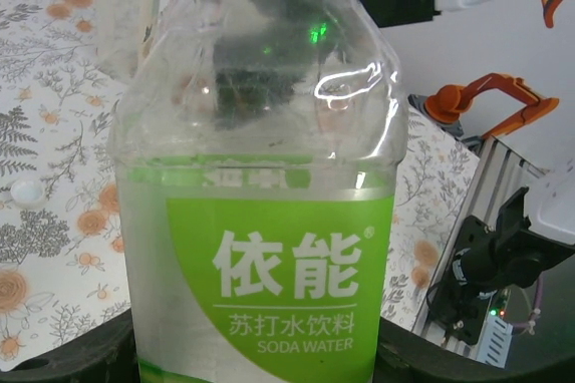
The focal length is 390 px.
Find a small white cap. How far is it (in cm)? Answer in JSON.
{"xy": [27, 190], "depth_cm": 40.3}
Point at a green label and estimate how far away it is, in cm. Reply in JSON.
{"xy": [284, 275], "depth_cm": 7.0}
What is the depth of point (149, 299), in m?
0.077
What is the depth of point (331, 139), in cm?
6.9
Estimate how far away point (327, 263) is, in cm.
7.1
